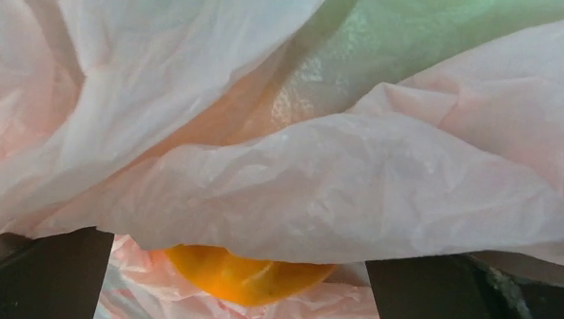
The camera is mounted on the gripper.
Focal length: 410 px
- From where this photo was taken, how far away is point (4, 279)? Answer in cm. Reply in plain English.
- It's roughly 7.4cm from the lens.
- What's the distance between point (165, 218) and point (302, 204)? Answer in cm. Reply in plain English.
- Just about 3.3cm.
- Please verify whether the lens is less than 40cm from point (450, 34).
- yes
- What is the distance between the camera and point (42, 236)? Answer in cm. Reply in plain English.
- Close to 9.1cm.
